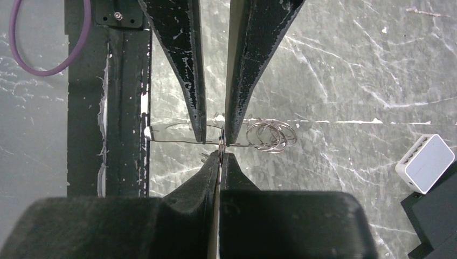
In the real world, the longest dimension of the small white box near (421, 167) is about 108 millimetres.
